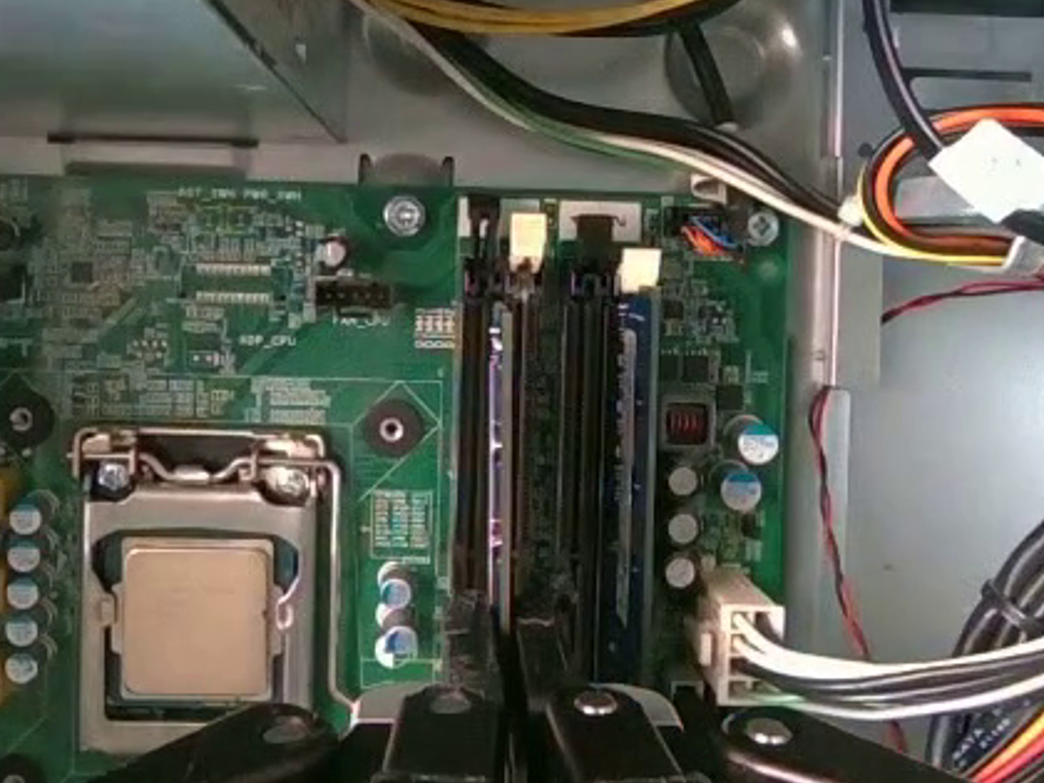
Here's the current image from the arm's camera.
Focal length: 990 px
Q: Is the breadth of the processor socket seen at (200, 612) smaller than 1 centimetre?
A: no
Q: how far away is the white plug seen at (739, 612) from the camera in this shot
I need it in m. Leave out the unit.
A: 0.178
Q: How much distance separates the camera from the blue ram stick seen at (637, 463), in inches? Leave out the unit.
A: 7.3
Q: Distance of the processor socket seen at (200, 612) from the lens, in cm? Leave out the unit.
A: 19.3
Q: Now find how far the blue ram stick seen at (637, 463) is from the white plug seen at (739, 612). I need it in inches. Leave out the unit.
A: 1.2
